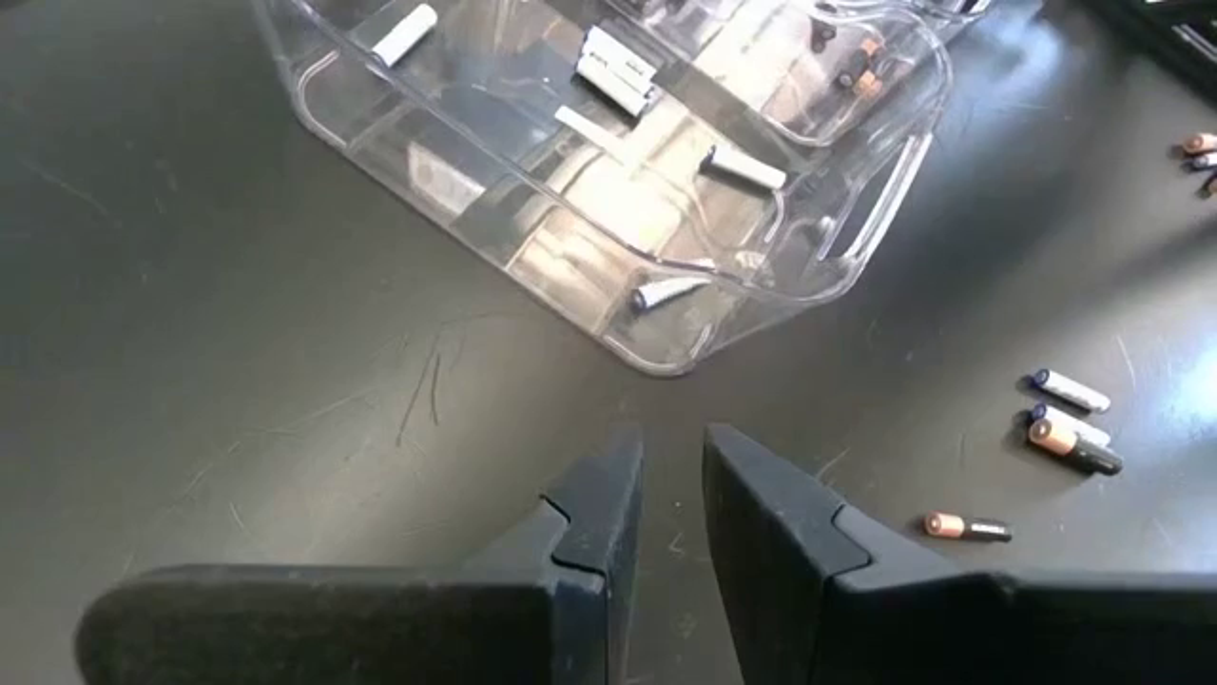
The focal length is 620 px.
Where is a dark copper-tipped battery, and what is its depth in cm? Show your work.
Pixel: (1079, 453)
Edge pixels: (1031, 427), (1119, 473)
Apparent size = sqrt((1119 - 1031)^2 + (473 - 427)^2) = 99 px
True size ≈ 5.3 cm
Depth = focal length * true size / apparent size = 620 * 5.3 / 99 = 33.2 cm
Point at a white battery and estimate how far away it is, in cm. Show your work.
Pixel: (725, 158)
Edge pixels: (710, 152), (785, 182)
Apparent size = sqrt((785 - 710)^2 + (182 - 152)^2) = 81 px
True size ≈ 4.4 cm
Depth = focal length * true size / apparent size = 620 * 4.4 / 81 = 33.7 cm
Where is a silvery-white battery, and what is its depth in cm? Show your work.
Pixel: (1050, 381)
Edge pixels: (1035, 375), (1108, 407)
Apparent size = sqrt((1108 - 1035)^2 + (407 - 375)^2) = 80 px
True size ≈ 4.6 cm
Depth = focal length * true size / apparent size = 620 * 4.6 / 80 = 35.6 cm
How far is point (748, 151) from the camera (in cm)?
33.6
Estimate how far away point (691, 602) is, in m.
0.244
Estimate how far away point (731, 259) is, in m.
0.308
